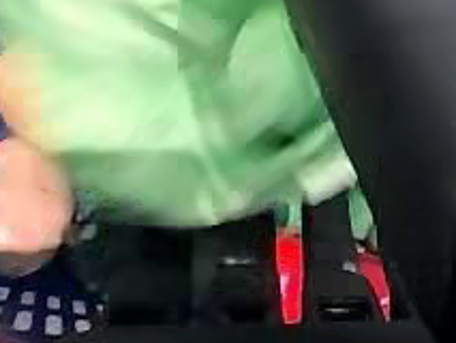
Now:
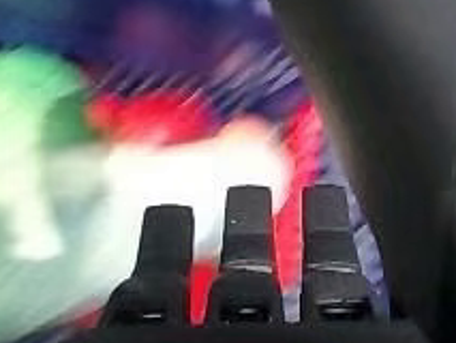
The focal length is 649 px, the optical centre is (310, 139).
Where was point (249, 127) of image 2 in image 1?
hidden
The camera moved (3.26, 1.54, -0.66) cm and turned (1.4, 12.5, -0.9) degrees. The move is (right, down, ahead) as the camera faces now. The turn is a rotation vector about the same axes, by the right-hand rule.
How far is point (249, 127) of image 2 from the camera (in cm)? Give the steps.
Match in image 1: hidden, so can't triangulate
Depth ≈ 47.6 cm
